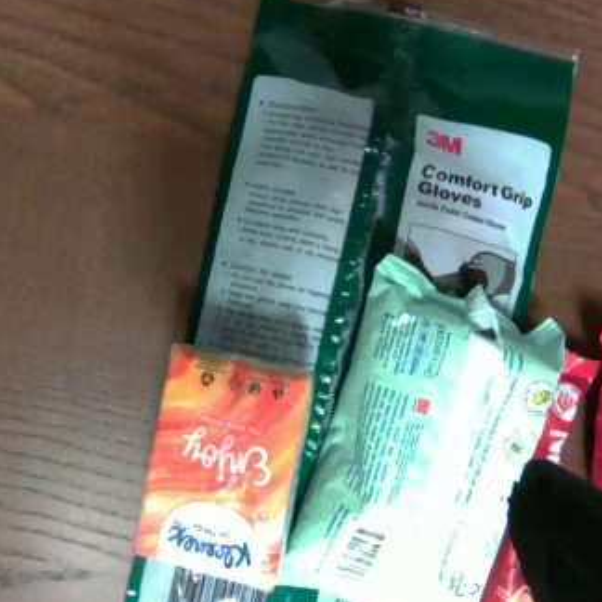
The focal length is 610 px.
If you rotated this photo by 180 degrees, would the orange tissue packet at pixel column 220, row 489 be the lower of the two, compared with the pale green wipes packet at pixel column 450, row 379? no
If you swept your gaze across the photo from one side edge to the other, which edge, left or right, should you start from to reach the pale green wipes packet at pixel column 450, row 379 as early as possible? right
Is pulling the pale green wipes packet at pixel column 450, row 379 to the right in the photo a way to move it away from the orange tissue packet at pixel column 220, row 489? yes
